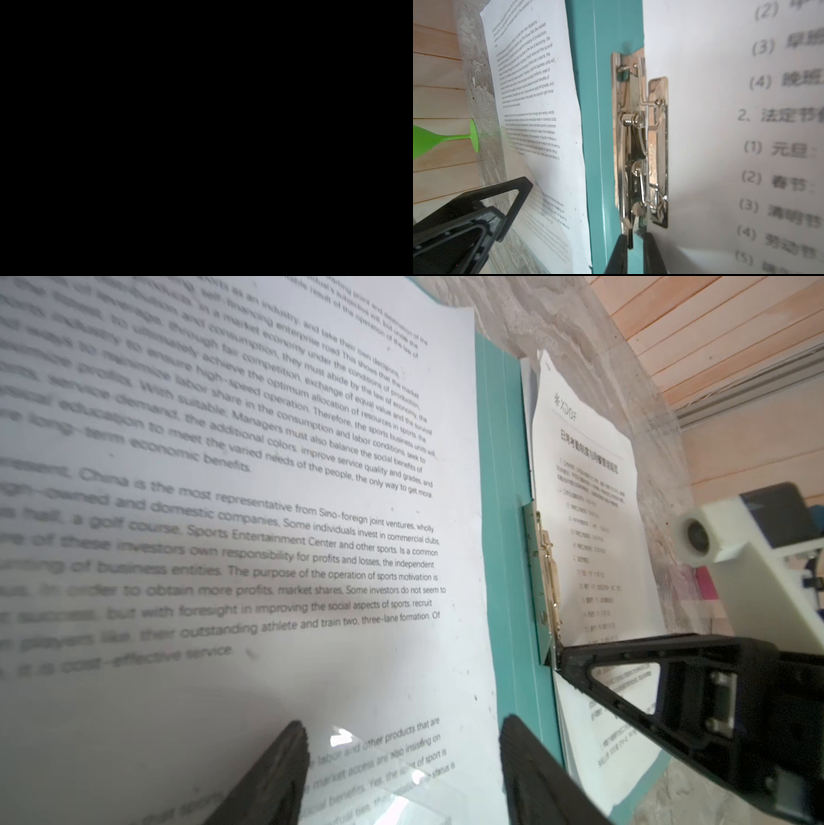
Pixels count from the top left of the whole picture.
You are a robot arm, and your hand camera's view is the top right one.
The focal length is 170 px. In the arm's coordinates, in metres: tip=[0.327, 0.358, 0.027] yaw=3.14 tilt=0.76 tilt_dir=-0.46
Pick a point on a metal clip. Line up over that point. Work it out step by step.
Metal clip: at (639, 143)
Going straight down, the gripper lands at: (639, 236)
Gap right in the image ≈ 0.001 m
Gap up in the image ≈ 0.051 m
Image right, in the arm's axes = (cos(yaw), sin(yaw)) = (cos(3.14), sin(3.14)) = (-1.000, 0.002)
Image up, in the arm's axes = (-sin(yaw), cos(yaw)) = (-0.002, -1.000)
Move = gap right × image right + gap up × image up = 0.001 × (-1.000, 0.002) + 0.051 × (-0.002, -1.000) = (-0.001, -0.051) m
Goal = tip + move = (0.327, 0.358) + (-0.001, -0.051) = (0.326, 0.307) m
Length of the move = √((-0.001)² + (-0.051)²) = 0.051 m
Already lined up (within 0.02 m)? 0.051 ≥ 0.02, so no
